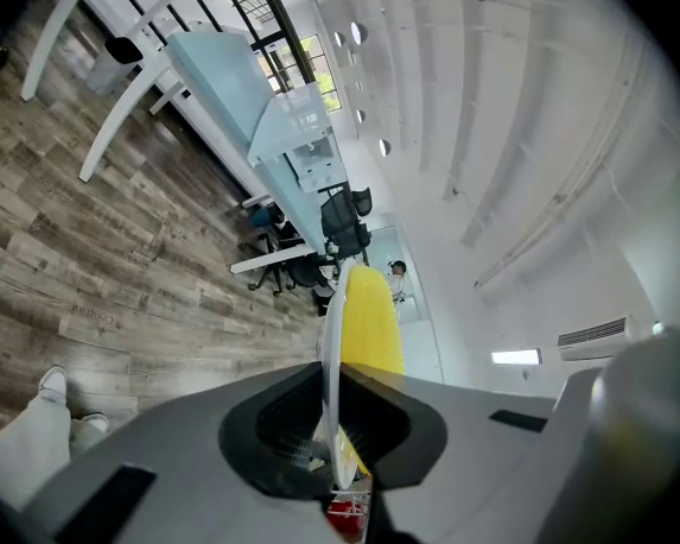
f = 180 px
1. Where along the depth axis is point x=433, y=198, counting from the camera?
4.80 metres
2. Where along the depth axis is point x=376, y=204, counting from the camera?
5.52 metres
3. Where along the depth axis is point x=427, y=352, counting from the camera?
3.76 metres
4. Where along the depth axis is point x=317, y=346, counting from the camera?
2.65 metres
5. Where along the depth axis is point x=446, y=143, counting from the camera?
3.47 metres
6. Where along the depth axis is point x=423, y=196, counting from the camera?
4.96 metres
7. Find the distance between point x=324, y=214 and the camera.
1.59 metres
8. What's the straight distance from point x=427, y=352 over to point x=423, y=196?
4.29 metres
